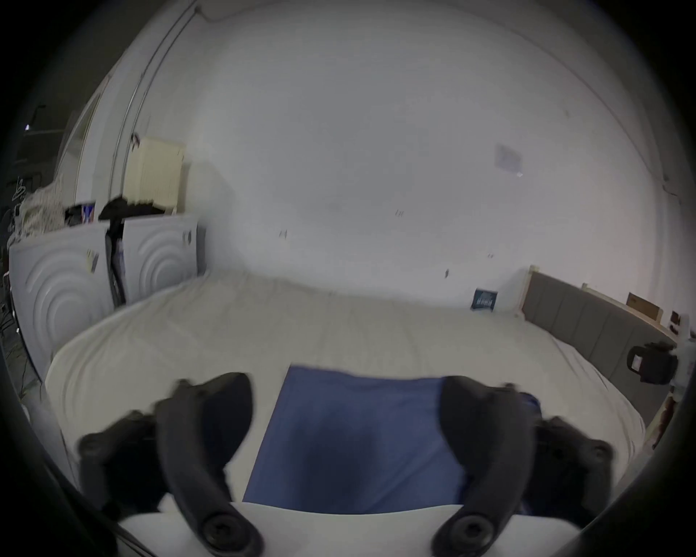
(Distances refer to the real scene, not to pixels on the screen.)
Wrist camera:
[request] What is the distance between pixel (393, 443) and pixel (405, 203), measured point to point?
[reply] 107.8cm
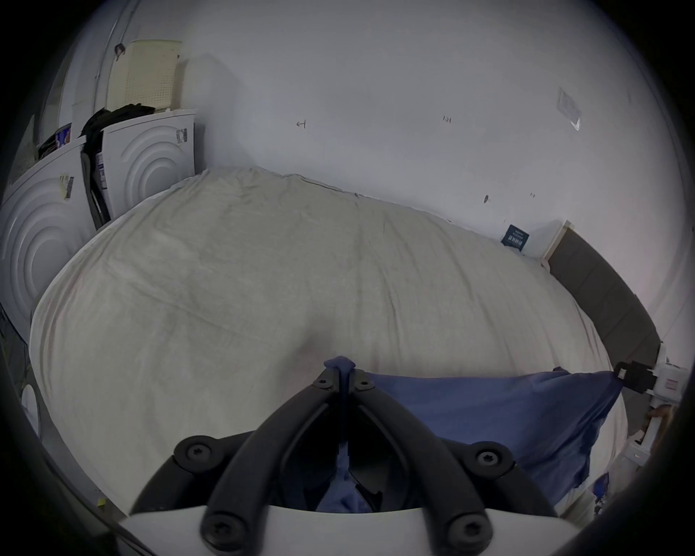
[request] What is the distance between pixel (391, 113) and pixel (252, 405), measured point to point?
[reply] 107.3cm
